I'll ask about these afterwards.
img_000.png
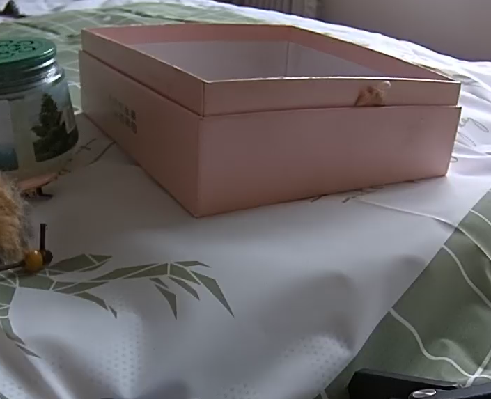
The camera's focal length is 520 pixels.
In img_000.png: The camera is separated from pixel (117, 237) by 235 millimetres.
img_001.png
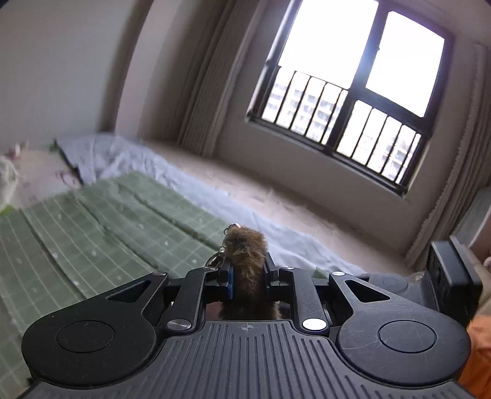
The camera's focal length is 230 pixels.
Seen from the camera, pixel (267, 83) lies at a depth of 1679 millimetres.
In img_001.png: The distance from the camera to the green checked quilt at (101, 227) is 551 millimetres.
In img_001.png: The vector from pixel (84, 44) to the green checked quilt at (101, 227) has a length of 1134 millimetres.
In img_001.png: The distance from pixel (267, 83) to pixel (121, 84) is 1117 millimetres.
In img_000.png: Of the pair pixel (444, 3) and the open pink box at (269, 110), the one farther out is pixel (444, 3).
